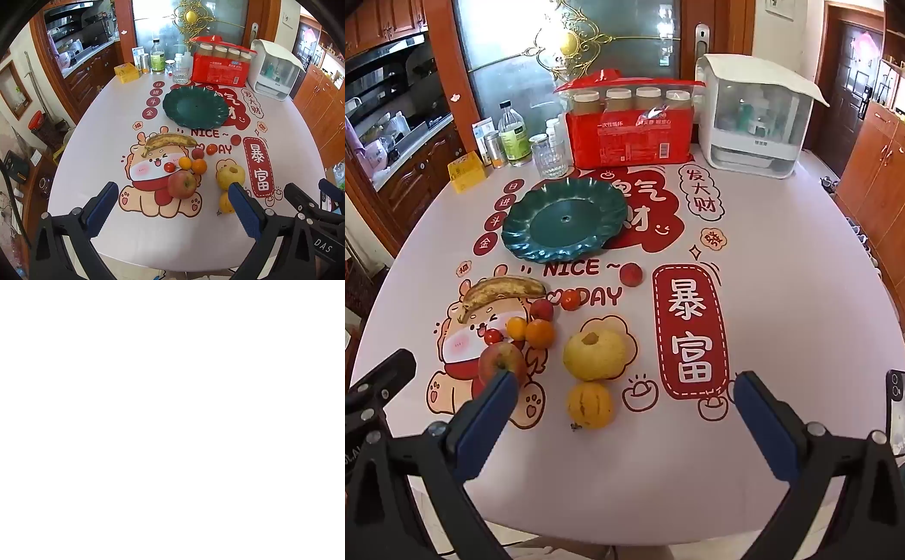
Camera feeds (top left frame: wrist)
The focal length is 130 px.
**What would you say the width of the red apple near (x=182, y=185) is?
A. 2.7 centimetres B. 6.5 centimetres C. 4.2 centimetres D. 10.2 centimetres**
B. 6.5 centimetres

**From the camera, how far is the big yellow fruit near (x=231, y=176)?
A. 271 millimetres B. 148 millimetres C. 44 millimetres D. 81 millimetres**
A. 271 millimetres

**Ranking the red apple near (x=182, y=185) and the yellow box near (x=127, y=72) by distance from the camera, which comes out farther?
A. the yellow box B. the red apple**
A. the yellow box

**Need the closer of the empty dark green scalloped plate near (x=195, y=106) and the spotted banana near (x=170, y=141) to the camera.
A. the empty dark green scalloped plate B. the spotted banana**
B. the spotted banana

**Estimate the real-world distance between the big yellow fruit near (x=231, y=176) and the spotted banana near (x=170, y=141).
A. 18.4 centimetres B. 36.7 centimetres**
A. 18.4 centimetres

